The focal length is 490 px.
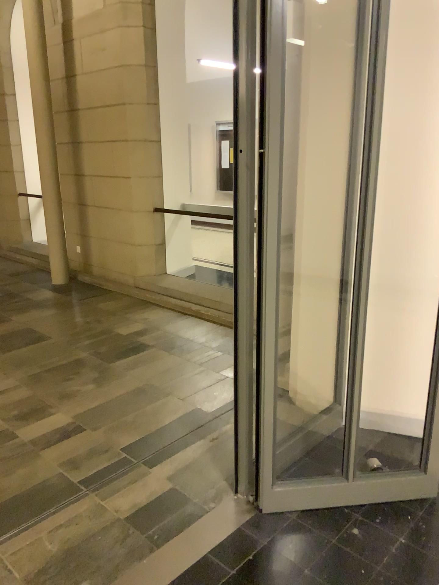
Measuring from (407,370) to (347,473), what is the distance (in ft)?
1.84

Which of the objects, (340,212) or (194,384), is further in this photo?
(194,384)

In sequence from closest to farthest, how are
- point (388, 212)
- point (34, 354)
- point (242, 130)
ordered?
point (242, 130) < point (388, 212) < point (34, 354)

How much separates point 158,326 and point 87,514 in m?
2.40

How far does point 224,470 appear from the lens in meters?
2.44

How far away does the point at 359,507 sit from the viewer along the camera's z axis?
7.18ft

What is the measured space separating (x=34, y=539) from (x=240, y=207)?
1614mm

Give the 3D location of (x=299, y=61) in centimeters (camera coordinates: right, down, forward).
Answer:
(44, -122, 263)

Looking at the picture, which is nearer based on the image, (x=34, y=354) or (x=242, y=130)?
(x=242, y=130)

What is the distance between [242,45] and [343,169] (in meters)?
0.57

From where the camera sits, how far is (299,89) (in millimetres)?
2666

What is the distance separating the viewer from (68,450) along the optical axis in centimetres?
263

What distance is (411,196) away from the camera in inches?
78.0

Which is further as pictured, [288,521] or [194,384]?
[194,384]

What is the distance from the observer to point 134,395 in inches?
127

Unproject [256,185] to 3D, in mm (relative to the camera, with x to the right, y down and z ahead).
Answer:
(143, -384, 1845)

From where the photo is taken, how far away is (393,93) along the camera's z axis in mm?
2041

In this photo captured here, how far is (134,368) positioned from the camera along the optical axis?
3641 millimetres

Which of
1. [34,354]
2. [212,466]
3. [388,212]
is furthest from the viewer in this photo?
[34,354]

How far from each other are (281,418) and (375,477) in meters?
0.54

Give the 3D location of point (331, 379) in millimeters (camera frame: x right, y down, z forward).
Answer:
(481, 397, 2064)

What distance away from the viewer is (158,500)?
2.24 metres

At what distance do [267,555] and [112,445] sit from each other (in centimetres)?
109
